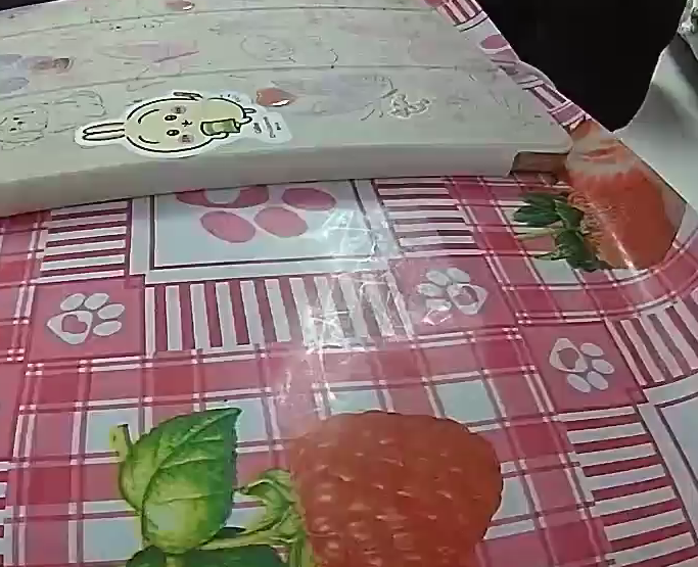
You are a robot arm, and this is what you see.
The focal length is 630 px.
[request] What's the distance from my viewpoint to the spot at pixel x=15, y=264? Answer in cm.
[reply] 16.0 cm
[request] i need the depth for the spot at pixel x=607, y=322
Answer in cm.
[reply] 17.1 cm
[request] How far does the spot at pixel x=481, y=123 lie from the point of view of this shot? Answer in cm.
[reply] 22.0 cm
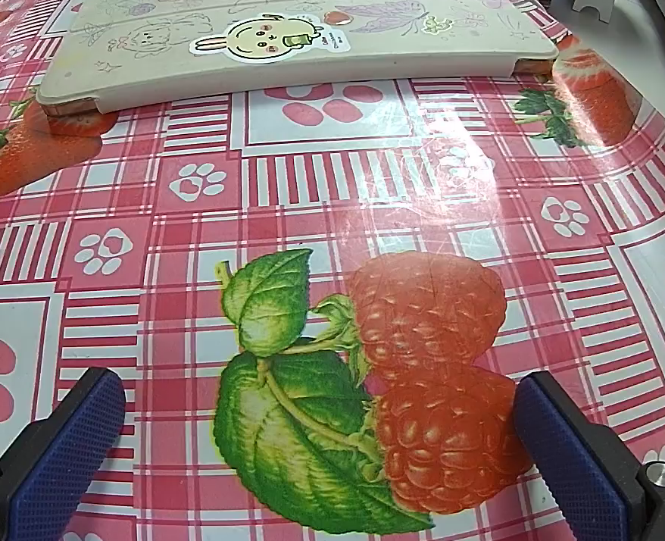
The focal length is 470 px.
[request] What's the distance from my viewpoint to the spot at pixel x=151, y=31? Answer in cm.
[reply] 18.9 cm
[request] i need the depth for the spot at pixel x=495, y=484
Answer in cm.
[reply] 10.3 cm
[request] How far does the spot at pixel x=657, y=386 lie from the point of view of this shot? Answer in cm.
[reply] 11.2 cm
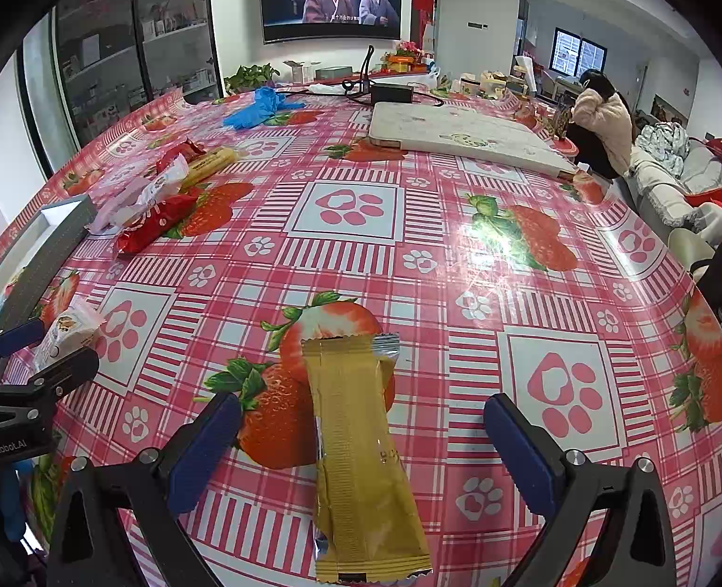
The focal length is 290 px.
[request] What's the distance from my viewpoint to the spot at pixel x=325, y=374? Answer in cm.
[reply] 10.1 cm
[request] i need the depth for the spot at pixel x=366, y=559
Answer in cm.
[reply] 6.0 cm
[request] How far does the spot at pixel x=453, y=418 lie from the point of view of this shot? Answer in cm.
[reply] 10.6 cm
